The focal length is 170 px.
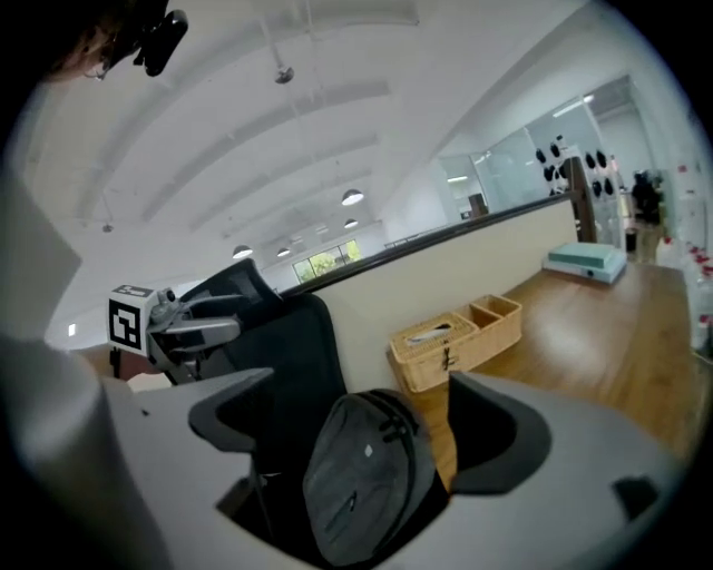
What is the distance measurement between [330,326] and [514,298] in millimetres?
642

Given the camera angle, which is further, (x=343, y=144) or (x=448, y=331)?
(x=343, y=144)

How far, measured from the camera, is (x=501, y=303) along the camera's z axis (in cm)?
36.2

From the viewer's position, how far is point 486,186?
115.85 inches

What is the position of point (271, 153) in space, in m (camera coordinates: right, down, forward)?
(-1.817, -2.815, 2.750)

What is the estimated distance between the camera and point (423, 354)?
0.30m

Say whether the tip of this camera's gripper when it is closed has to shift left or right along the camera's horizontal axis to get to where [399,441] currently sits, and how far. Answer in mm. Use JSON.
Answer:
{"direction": "right", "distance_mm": 73}

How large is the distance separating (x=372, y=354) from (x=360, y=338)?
6.9 centimetres

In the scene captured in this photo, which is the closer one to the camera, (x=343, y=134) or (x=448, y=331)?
(x=448, y=331)

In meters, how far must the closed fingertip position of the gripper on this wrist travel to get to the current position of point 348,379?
0.48

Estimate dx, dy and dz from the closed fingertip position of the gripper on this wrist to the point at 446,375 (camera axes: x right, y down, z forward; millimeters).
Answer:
(193, 134, 199)

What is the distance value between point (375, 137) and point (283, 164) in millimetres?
2392

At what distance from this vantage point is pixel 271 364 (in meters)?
0.43

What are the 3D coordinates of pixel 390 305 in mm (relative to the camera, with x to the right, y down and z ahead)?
(97, 56, 494)

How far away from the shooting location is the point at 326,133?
280.7 cm

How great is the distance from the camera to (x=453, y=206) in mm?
2976

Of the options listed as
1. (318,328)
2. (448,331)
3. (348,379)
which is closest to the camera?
(448,331)

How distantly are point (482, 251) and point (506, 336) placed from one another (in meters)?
0.32

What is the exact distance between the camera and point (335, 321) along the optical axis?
1.596ft

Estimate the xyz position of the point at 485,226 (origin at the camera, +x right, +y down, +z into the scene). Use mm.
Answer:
(440, -209, 482)

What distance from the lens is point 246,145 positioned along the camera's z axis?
7.264 ft

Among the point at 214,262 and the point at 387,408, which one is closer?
the point at 387,408

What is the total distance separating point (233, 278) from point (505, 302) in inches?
28.31

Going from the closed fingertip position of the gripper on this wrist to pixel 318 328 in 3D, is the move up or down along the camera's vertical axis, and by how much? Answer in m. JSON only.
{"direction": "down", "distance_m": 0.059}

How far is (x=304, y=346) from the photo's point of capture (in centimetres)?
43.1

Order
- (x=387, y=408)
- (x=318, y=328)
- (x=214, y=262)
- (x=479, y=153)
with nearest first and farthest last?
(x=387, y=408) → (x=318, y=328) → (x=479, y=153) → (x=214, y=262)

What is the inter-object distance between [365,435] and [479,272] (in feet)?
1.88
